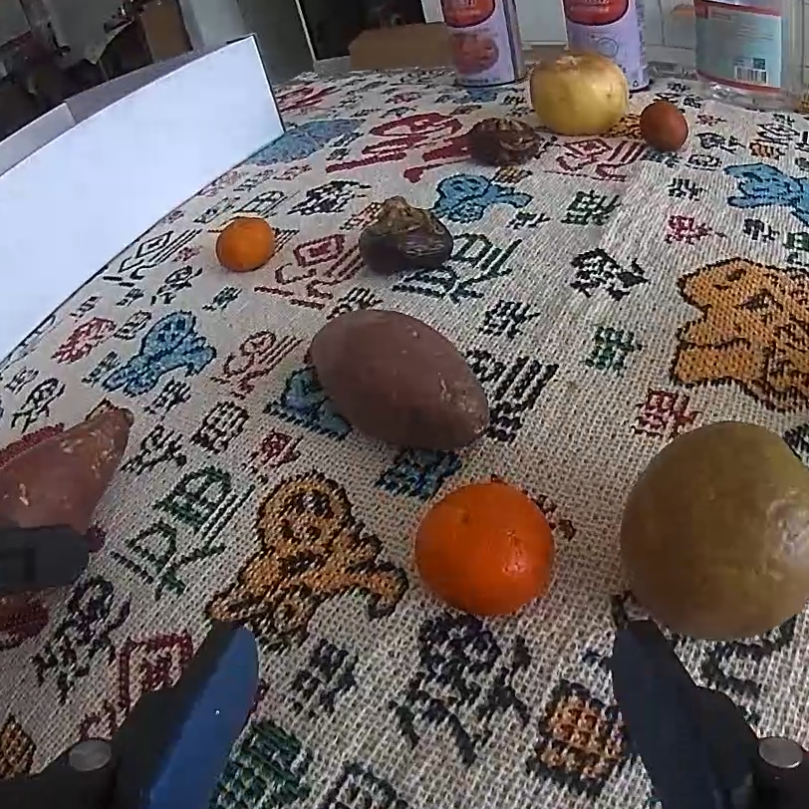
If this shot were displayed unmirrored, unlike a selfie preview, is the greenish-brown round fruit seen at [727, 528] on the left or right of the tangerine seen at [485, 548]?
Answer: Right.
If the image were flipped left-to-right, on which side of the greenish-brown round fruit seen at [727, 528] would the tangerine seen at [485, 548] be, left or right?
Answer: Right.
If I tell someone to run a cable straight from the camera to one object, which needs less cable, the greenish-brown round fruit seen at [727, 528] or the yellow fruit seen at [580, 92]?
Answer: The greenish-brown round fruit.
